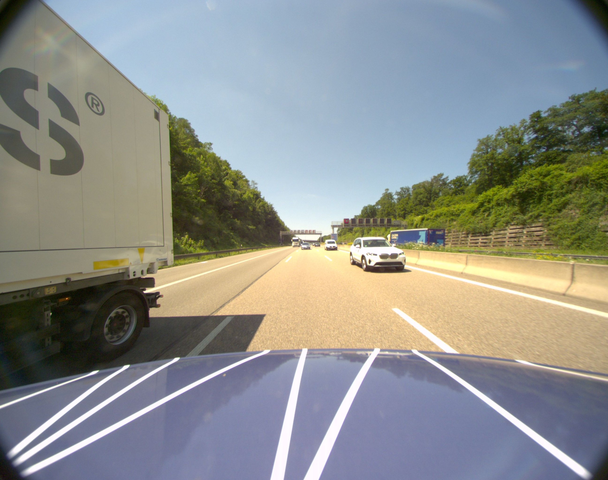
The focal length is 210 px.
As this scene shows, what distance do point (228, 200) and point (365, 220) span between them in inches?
1527

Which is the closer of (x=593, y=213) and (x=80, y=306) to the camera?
(x=80, y=306)

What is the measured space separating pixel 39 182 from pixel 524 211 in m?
43.3

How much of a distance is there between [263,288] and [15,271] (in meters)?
6.08

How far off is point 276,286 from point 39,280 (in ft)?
20.7

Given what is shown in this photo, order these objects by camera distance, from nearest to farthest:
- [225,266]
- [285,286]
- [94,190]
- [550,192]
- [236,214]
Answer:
[94,190] → [285,286] → [225,266] → [550,192] → [236,214]

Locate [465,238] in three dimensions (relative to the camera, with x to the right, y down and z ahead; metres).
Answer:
(29.82, -0.66, 39.82)

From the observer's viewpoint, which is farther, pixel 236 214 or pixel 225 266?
pixel 236 214

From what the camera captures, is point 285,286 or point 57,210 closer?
point 57,210

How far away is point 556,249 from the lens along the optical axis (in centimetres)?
2467

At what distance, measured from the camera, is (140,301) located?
3.36 metres

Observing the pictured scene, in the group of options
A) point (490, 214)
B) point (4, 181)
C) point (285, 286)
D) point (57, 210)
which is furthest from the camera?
point (490, 214)

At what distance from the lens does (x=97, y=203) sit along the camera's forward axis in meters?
2.67

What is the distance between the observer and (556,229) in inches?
995

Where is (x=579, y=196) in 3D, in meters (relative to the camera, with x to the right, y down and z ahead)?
(30.76, -5.14, 23.95)

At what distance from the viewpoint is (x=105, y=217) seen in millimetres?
2763

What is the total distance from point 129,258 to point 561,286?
929 centimetres

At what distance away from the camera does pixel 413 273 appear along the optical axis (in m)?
9.82

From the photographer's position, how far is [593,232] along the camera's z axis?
72.0 ft

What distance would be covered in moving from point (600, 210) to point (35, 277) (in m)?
38.8

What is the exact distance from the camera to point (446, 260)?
991cm

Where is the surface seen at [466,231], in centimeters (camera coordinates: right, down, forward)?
(2977, -199, 3932)

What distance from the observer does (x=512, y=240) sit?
30.5 meters
